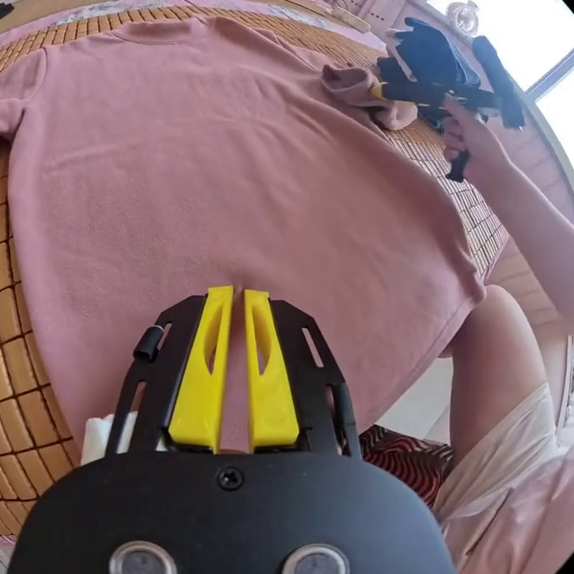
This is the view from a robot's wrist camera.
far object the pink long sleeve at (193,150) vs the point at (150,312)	The pink long sleeve at (193,150)
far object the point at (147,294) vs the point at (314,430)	The point at (147,294)
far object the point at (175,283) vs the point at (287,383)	The point at (175,283)
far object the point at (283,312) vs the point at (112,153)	The point at (112,153)
